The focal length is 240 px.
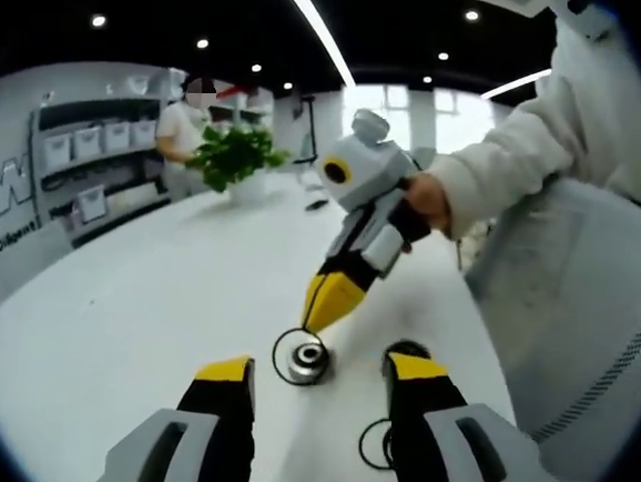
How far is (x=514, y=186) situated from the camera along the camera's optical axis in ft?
0.661

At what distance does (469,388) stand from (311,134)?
222.2 centimetres

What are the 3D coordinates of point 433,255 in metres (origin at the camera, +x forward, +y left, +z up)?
(0.378, -0.197, -0.025)

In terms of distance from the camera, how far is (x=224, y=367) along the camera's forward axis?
0.290ft

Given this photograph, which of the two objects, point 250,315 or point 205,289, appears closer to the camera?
point 250,315

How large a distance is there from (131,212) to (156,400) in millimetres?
2547

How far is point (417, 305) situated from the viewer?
0.850ft

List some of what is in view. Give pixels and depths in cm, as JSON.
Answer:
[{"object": "person", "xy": [184, 127], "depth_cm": 118.6}]

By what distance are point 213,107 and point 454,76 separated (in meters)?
4.429

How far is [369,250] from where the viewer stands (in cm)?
16.6

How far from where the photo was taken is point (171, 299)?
0.943ft

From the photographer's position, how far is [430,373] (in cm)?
7.8

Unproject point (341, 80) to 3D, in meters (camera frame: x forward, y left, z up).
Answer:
(4.511, -0.484, 3.698)

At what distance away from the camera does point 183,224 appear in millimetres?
654

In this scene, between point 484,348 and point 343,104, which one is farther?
point 343,104

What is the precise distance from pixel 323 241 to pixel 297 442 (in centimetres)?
37.1

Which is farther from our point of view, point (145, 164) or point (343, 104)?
point (343, 104)

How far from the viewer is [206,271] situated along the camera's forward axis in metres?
0.366
